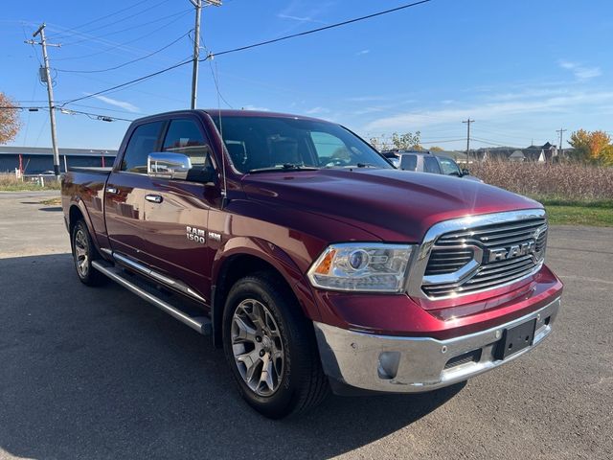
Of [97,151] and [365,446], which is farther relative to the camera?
[97,151]

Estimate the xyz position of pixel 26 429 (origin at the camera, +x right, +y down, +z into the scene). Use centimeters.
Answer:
(-165, 118, 272)

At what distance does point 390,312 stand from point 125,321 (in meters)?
3.28

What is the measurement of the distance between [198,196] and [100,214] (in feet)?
7.54

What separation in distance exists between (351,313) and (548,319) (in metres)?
1.50

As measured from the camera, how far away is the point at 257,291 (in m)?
2.75

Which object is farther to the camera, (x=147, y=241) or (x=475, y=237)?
(x=147, y=241)

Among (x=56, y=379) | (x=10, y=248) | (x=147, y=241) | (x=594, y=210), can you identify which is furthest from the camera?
(x=594, y=210)

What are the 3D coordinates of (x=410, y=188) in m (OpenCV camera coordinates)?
(0.65, -0.26, 2.87)

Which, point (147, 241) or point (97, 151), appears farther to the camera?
point (97, 151)

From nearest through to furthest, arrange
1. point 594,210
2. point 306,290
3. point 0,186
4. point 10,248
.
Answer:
point 306,290 → point 10,248 → point 594,210 → point 0,186

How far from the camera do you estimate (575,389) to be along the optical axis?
3.26 meters

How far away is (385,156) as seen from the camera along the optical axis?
4668mm

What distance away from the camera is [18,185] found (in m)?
33.2

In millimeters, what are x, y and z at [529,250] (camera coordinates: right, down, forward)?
(1380, 128, 2859)

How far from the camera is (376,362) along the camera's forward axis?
2.29 metres

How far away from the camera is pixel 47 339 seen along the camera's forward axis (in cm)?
414

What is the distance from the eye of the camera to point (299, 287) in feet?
8.14

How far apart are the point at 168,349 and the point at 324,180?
2.07 m

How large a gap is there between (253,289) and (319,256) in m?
0.59

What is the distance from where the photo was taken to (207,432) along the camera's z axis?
8.95ft

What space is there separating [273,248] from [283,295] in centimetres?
27

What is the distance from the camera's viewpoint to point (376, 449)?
2.57 m
